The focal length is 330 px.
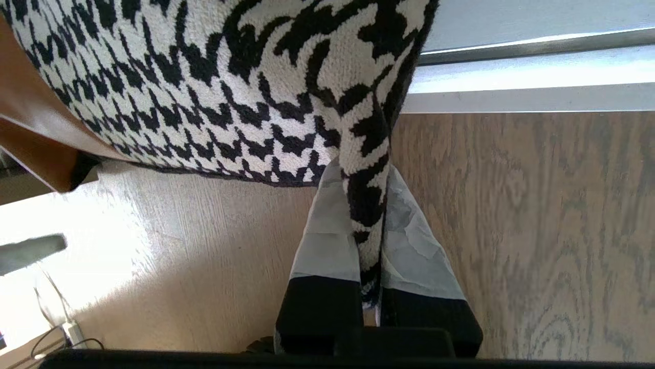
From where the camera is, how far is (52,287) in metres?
1.312

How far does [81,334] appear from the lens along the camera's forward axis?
127.4cm
